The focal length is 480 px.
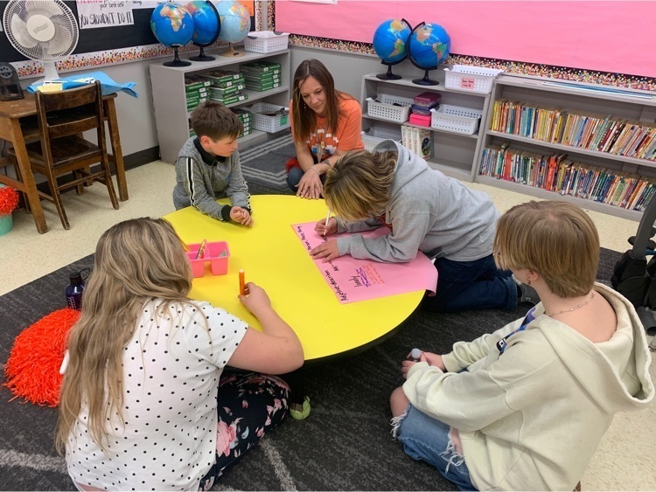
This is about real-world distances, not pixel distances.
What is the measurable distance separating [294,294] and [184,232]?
585 mm

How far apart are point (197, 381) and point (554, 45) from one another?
3232 millimetres

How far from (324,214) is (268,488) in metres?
1.06

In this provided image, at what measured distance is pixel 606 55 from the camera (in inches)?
121

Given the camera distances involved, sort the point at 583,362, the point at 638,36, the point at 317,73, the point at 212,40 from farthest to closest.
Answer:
the point at 212,40 > the point at 638,36 > the point at 317,73 > the point at 583,362

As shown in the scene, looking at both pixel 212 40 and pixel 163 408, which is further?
pixel 212 40

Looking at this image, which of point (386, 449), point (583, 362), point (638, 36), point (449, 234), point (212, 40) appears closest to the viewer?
point (583, 362)

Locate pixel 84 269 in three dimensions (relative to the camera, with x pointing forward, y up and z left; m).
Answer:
(2.37, -0.12, 1.20)

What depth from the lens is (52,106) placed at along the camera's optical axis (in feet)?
8.12

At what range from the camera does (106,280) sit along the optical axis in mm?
1046

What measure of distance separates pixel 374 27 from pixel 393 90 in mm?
507

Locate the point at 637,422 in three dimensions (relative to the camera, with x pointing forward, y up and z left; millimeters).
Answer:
(1678, -614, -1075)

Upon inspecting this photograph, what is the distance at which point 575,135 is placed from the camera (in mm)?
3172

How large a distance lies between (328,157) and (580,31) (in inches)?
74.0

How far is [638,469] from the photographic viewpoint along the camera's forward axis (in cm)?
152

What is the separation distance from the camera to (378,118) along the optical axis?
3887 mm

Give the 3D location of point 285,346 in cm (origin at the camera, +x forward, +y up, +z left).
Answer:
(121, -25, 11)

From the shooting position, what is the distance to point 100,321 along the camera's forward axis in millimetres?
1026

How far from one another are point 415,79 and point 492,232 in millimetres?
2205

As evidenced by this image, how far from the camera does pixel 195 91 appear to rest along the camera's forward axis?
142 inches

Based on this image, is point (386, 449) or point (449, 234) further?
point (449, 234)

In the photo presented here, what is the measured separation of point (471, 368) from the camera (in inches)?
57.3

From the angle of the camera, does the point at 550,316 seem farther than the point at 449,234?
No
